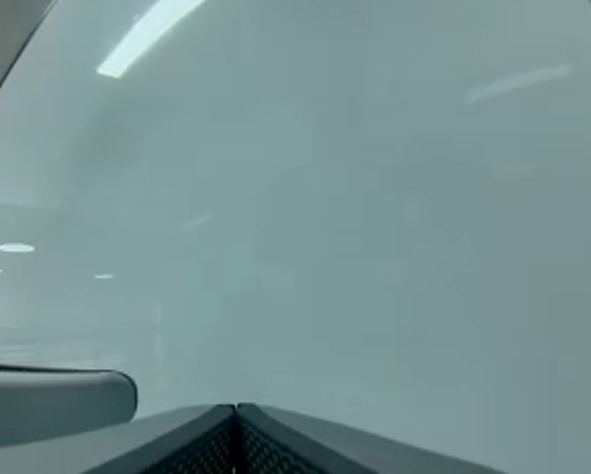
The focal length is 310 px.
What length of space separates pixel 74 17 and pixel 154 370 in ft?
1.55

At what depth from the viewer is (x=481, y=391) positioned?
0.10m

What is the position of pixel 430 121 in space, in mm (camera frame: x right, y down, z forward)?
(54, -45, 117)

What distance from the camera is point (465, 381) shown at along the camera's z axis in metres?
0.10

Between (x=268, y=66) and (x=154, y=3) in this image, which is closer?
(x=268, y=66)

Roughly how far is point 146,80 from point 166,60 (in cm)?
2.3

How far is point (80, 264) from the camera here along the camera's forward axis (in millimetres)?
210

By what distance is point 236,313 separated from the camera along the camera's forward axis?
14.3 cm

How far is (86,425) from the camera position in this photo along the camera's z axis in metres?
0.08

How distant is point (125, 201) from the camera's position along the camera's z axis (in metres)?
0.19

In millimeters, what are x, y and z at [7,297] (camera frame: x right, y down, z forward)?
(-368, 75, 287)

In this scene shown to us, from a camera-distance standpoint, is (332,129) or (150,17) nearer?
(332,129)

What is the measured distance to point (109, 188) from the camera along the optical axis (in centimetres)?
20.4

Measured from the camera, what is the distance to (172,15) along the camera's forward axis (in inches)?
7.91

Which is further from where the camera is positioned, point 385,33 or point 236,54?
point 236,54

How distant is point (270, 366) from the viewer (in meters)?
0.13

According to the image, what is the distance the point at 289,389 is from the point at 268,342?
23 millimetres

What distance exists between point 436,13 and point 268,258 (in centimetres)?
13.4

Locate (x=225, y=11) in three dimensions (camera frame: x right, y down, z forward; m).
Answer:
(-0.040, -0.149, 0.175)

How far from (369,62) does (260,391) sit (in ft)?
0.52

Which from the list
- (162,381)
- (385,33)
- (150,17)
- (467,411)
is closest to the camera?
(467,411)

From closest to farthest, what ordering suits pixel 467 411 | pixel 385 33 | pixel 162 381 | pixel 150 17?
pixel 467 411
pixel 385 33
pixel 162 381
pixel 150 17

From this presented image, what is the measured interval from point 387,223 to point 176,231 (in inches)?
4.46
